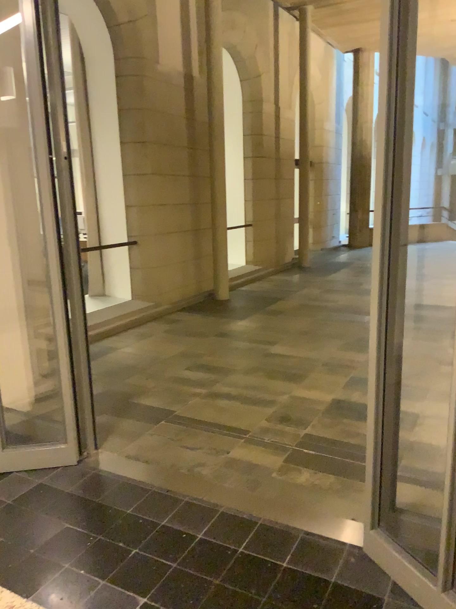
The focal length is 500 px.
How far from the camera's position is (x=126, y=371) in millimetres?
4359

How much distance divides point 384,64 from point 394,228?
55cm

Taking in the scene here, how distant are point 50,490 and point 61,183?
1585mm

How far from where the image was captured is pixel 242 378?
4105mm

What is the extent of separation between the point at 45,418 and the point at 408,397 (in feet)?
8.50

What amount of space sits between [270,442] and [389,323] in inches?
57.8

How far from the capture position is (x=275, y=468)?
2760mm

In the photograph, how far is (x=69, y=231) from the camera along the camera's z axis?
265 cm

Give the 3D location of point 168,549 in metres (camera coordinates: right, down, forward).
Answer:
(-0.25, 1.07, 2.15)

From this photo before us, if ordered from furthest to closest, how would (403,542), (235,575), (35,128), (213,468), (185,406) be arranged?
(185,406) > (213,468) > (35,128) > (403,542) > (235,575)

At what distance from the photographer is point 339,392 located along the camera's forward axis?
3.78m

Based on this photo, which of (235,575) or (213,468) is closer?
(235,575)

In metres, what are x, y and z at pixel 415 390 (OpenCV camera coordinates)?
(1.44, 0.70, 3.84)

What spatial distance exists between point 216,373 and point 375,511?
7.30 ft

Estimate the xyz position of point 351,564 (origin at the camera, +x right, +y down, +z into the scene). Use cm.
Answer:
(50, 107, 203)

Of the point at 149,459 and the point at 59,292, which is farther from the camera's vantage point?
the point at 149,459

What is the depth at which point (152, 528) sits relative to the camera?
2289mm

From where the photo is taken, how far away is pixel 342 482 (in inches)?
103

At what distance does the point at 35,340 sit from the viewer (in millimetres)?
3707

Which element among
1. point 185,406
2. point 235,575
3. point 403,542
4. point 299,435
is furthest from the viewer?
point 185,406

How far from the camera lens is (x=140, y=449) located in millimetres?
2986

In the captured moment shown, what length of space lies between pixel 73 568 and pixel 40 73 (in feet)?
7.38

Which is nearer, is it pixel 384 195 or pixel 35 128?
pixel 384 195
